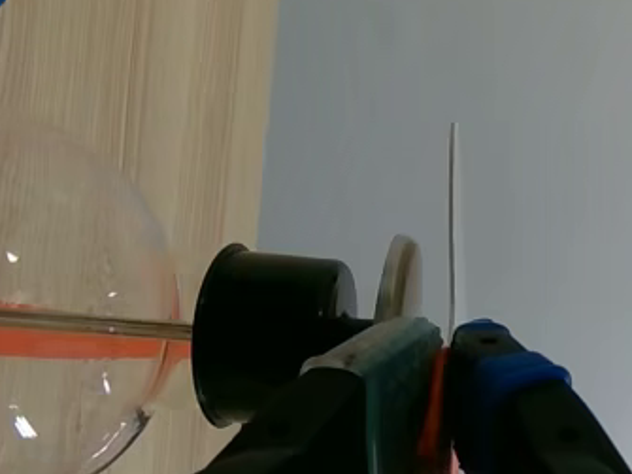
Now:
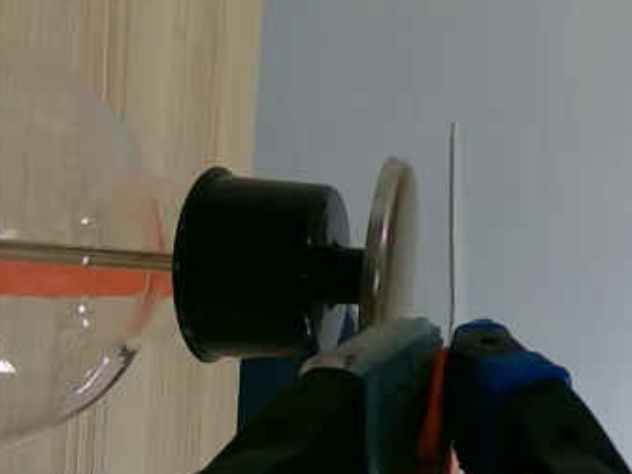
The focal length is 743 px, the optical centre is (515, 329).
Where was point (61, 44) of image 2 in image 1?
[80, 114]
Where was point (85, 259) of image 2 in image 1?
[107, 329]
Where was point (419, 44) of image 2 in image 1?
[421, 106]
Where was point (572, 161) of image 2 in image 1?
[570, 218]
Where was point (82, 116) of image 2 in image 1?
[107, 193]
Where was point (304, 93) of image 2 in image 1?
[309, 152]
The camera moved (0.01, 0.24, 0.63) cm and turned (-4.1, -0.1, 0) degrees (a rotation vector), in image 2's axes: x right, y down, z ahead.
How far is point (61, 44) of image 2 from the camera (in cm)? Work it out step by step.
In image 1: (80, 114)
Lens distortion: too large to triangulate
Depth ≈ 28.2 cm
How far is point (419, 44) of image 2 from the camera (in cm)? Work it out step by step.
In image 1: (421, 106)
Lens distortion: small
Without the rotation = (421, 106) rotated by (4.1, 0.1, 0) degrees = (420, 47)
Shift in y = 47 - 44 = 3 px, too small to triangulate
Depth ≈ 98.9 cm
